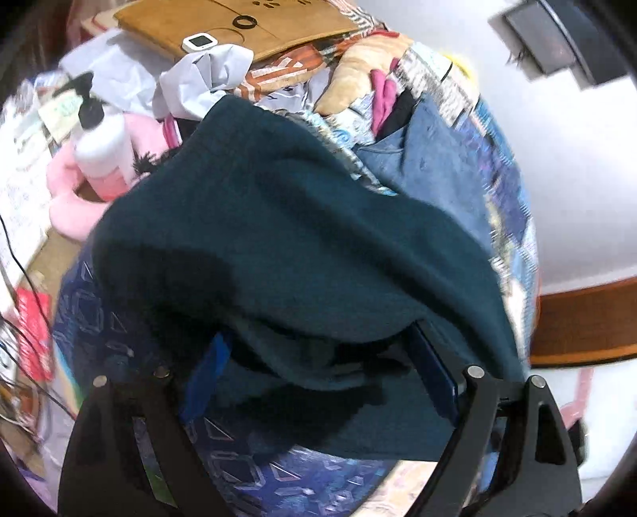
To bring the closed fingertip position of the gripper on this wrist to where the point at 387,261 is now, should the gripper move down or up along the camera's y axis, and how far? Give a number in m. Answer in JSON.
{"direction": "up", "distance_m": 0.032}

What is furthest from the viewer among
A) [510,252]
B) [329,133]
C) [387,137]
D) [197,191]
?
[510,252]

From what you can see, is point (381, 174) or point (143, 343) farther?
point (381, 174)

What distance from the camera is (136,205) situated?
111 mm

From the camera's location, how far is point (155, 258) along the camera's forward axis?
0.111 m

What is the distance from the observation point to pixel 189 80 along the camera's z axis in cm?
19.9

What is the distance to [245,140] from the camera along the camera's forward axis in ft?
0.484

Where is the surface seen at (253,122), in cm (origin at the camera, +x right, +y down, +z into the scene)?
(-4.6, -9.5, 15.0)

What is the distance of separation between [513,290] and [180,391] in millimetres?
661

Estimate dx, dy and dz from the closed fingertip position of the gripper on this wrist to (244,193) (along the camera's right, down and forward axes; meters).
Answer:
(-0.048, -0.076, 0.018)

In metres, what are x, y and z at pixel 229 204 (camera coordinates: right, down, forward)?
(-0.055, -0.032, 0.142)

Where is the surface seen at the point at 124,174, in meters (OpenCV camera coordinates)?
(-0.225, -0.094, 0.204)

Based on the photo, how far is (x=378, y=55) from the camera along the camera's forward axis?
1.250 ft

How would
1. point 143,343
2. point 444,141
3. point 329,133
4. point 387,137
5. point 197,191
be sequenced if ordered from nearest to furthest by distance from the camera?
point 143,343
point 197,191
point 329,133
point 387,137
point 444,141

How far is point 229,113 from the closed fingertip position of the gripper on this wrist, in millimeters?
150

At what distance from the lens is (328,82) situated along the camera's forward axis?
1.083ft

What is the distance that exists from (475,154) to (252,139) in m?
0.639

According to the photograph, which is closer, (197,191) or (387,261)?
(197,191)

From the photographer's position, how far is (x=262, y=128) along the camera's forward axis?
0.503ft

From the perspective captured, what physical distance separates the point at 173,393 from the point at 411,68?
25.22 inches

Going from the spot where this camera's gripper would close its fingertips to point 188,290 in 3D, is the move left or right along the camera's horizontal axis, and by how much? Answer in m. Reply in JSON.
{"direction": "left", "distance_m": 0.068}

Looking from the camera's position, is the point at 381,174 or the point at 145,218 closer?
the point at 145,218

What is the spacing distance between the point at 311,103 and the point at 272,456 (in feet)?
1.281

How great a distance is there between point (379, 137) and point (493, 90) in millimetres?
1348

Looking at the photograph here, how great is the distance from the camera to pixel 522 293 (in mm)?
479

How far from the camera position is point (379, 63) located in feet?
1.193

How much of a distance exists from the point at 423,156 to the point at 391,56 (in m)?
0.315
